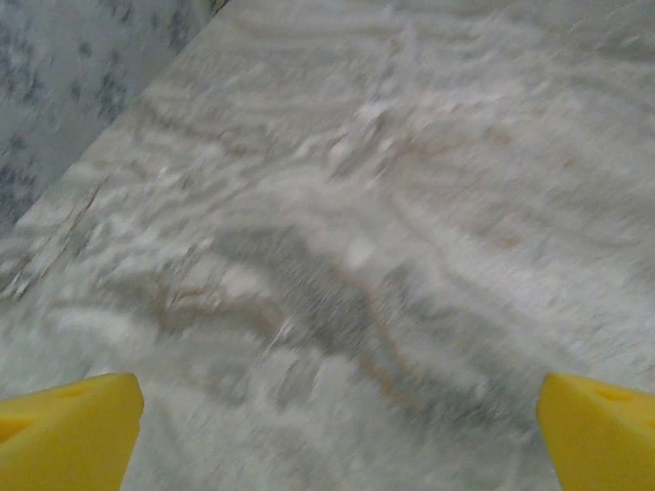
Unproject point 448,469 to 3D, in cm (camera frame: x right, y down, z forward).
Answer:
(3.7, 7.0, 12.6)

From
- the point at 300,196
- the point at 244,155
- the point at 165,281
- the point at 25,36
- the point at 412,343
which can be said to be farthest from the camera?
the point at 25,36

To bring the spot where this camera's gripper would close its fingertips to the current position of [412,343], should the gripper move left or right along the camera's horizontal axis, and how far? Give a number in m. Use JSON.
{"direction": "right", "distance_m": 0.029}

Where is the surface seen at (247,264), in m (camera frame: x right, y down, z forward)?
(-0.038, 0.008, 0.181)

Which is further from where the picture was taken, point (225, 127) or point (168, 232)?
point (225, 127)

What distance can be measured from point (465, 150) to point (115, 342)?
7.50 inches

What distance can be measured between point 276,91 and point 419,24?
0.427 ft

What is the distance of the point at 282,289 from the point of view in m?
0.17

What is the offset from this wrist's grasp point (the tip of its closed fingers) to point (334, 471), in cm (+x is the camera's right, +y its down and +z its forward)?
(-0.1, 3.7, 3.5)

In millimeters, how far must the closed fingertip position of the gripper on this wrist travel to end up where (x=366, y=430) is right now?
51

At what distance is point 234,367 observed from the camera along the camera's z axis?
0.15 meters

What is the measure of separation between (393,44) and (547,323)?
8.93 inches

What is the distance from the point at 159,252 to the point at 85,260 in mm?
36

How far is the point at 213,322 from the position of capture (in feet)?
0.54

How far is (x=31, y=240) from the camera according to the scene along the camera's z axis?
20.1cm

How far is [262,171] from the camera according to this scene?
0.715 feet

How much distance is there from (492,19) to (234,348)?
301mm

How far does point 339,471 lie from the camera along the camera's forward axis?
0.419ft

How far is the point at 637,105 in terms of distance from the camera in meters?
0.23

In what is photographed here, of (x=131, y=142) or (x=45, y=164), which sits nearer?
(x=131, y=142)

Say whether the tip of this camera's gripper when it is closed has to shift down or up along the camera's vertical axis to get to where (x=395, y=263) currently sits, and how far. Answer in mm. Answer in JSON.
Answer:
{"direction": "up", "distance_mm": 28}

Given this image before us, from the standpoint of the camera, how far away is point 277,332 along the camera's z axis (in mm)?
159

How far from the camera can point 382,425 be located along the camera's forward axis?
0.444 ft

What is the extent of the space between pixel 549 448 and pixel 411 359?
6.2 centimetres

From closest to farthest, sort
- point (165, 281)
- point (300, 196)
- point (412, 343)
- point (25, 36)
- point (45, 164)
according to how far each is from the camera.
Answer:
point (412, 343) → point (165, 281) → point (300, 196) → point (25, 36) → point (45, 164)

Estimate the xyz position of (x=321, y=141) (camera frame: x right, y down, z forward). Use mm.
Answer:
(-6, -60, 229)

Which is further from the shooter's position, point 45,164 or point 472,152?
point 45,164
